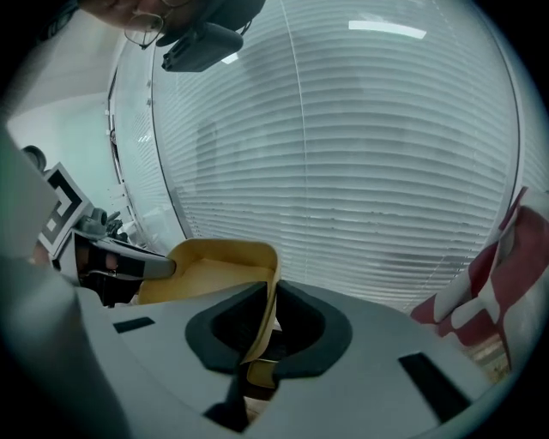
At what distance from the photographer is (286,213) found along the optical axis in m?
0.305

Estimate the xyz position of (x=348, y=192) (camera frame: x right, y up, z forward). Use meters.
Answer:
(0.148, 0.050, 0.229)

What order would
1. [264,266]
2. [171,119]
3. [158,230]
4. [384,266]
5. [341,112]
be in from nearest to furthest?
[264,266] < [341,112] < [384,266] < [171,119] < [158,230]

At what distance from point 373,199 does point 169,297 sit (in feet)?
1.250

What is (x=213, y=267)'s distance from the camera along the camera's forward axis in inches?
6.70

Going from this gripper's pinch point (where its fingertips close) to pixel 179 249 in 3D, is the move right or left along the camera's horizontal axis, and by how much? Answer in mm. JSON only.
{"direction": "left", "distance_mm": 129}

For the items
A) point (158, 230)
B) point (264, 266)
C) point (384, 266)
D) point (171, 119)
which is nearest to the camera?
point (264, 266)

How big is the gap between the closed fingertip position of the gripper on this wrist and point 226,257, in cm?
8.5

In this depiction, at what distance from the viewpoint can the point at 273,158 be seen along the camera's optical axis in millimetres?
261

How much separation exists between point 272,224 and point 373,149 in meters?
0.279

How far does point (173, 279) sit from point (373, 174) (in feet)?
1.241

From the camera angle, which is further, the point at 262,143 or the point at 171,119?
the point at 171,119

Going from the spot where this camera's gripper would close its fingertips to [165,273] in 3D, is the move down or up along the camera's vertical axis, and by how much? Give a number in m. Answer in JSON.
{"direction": "down", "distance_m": 0.026}

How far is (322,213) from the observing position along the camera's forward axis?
0.888 feet

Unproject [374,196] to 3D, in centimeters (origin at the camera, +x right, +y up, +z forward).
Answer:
(19.6, 4.1, 21.1)

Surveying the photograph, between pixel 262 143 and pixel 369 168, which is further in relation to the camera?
pixel 262 143

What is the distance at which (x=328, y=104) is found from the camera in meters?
0.180

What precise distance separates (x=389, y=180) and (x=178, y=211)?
28.62 inches

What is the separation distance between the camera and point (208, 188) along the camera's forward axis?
0.378 metres

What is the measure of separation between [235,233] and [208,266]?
250 mm

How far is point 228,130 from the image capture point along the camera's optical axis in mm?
272

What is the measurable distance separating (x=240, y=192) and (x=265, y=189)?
77mm

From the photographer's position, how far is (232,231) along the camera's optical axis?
0.420m

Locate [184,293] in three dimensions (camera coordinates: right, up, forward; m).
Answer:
(-0.124, -0.107, 0.146)

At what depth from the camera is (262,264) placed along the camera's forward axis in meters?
0.154

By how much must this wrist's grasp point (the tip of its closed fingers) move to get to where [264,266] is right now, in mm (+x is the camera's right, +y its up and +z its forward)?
(-3, -7, 48)

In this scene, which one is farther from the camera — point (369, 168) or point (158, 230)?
point (158, 230)
